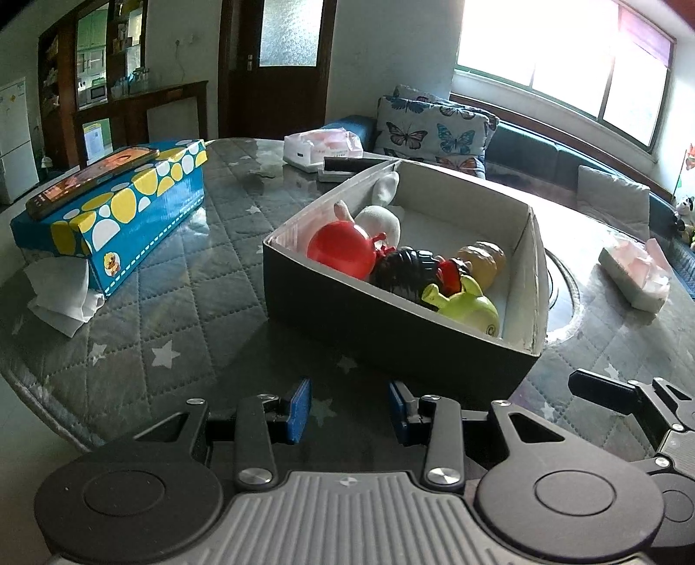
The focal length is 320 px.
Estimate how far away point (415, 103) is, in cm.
144.7
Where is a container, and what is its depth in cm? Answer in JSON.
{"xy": [391, 322], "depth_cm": 18.5}
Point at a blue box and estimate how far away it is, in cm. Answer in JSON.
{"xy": [130, 213], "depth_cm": 24.4}
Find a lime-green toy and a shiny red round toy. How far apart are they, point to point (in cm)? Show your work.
Lime-green toy: at (467, 307), depth ~ 20.9 cm
Shiny red round toy: at (343, 250), depth ~ 21.4 cm
Offset across the image ~ 9.2 cm
Depth offset = 21.4 - 20.9 = 0.5 cm
Straight-line distance = sqrt(offset across the image**2 + depth offset**2) = sqrt(9.2**2 + 0.5**2) = 9.2 cm
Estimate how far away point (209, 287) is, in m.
0.273
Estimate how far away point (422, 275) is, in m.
0.231
